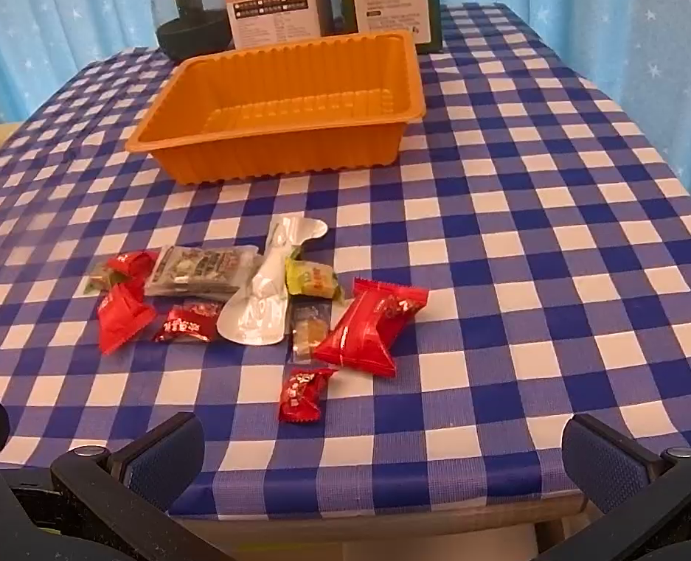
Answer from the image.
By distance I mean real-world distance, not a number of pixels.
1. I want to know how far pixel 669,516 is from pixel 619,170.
45.6 centimetres
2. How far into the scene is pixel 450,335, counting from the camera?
34.5 centimetres
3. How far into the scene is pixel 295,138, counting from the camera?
47.3 centimetres
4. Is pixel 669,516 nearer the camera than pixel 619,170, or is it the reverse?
pixel 669,516
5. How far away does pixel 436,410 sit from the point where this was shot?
30.5 centimetres
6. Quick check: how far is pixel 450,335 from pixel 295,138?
23.2 centimetres
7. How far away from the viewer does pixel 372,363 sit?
31.8 centimetres
